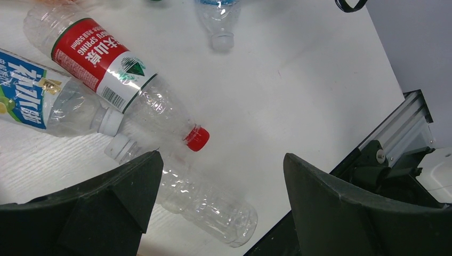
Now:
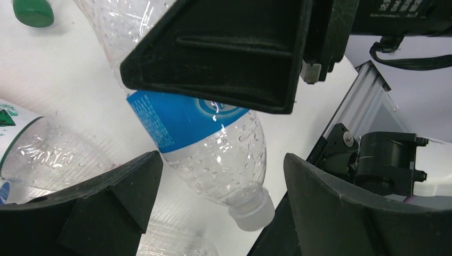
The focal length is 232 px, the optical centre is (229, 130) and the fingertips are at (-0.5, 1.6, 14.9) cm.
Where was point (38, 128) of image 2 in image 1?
[155, 82]
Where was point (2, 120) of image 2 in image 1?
[137, 70]
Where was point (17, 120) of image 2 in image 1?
[145, 72]
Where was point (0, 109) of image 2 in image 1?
[136, 61]
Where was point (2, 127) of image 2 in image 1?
[137, 75]
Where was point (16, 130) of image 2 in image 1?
[144, 80]
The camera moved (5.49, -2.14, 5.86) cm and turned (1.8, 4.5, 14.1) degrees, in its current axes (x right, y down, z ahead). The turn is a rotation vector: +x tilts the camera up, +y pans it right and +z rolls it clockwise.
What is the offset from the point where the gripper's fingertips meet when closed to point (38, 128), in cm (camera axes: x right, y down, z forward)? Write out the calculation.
In image 1: (155, 82)
Lens distortion: small
Corrected for the turn = (155, 82) rotated by (-1.8, -4.5, -14.1) degrees = (126, 110)
Parallax in x = 126 - 38 = 88 px
Pixels from centre = 126 - 229 = -103 px
Depth = (focal length * move right - pixels from centre * move ahead) / parallax = (232 * 5.49 - (-103) * 5.86) / 88 = (1273.68 - (-603.58)) / 88 = 1877.26 / 88 = 21.3 cm
Right of the camera: about -17.8 cm
Down from the camera: about -0.2 cm
Offset = (right, down, depth) - fingertips = (-17.8, -0.2, 21.3) - (-0.5, 1.6, 14.9) = (-17.3, -1.8, 6.4) cm
If I closed now, would that point be between the fingertips? no
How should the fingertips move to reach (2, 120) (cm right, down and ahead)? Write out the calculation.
In image 1: (137, 70)
Lens distortion: small
Corrected for the turn = (137, 70) rotated by (-1.8, -4.5, -14.1) degrees = (104, 103)
Parallax in x = 104 - 2 = 102 px
Pixels from centre = 104 - 229 = -125 px
Depth = (focal length * move right - pixels from centre * move ahead) / parallax = (232 * 5.49 - (-125) * 5.86) / 102 = (1273.68 - (-732.5)) / 102 = 2006.18 / 102 = 19.7 cm
Right of the camera: about -19.5 cm
Down from the camera: about -0.9 cm
Offset = (right, down, depth) - fingertips = (-19.5, -0.9, 19.7) - (-0.5, 1.6, 14.9) = (-19.0, -2.5, 4.8) cm
If I closed now, would that point be between the fingertips? no
